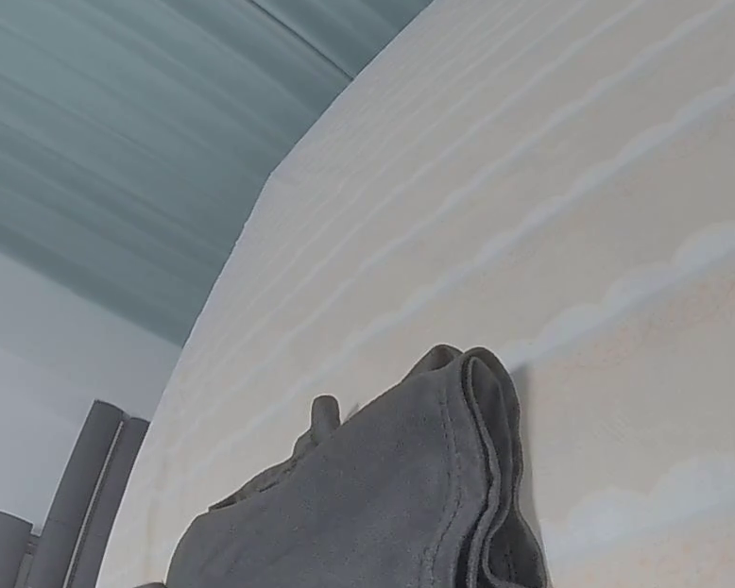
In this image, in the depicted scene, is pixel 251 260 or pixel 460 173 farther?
pixel 251 260

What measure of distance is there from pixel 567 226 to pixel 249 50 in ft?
5.342

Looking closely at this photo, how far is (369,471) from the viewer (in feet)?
0.580

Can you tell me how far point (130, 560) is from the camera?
1.762 ft

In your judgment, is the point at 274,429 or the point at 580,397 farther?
the point at 274,429

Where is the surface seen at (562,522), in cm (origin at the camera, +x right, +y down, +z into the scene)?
(5.5, 6.4, 12.2)

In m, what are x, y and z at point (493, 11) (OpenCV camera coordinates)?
(0.138, -0.348, 0.569)

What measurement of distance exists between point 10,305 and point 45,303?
168 mm

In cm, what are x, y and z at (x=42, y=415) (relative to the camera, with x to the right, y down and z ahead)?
(-161.2, 49.7, 217.2)

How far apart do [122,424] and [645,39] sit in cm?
244.4

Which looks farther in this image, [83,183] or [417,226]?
[83,183]

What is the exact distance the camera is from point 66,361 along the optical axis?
84.62 inches

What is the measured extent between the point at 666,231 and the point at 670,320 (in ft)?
0.131

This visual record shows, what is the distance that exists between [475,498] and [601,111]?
20.9 centimetres

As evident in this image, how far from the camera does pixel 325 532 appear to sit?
0.182 meters

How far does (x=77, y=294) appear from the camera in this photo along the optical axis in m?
2.364

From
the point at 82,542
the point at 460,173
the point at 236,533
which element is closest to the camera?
the point at 236,533

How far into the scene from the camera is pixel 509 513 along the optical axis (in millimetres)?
125

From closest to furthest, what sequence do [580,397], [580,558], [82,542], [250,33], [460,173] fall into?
[580,558]
[580,397]
[460,173]
[250,33]
[82,542]

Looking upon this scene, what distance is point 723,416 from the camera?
4.03 inches

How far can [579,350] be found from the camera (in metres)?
0.158

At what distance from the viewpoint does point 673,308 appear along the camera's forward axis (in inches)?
5.35

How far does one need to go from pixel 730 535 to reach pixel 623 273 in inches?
3.96
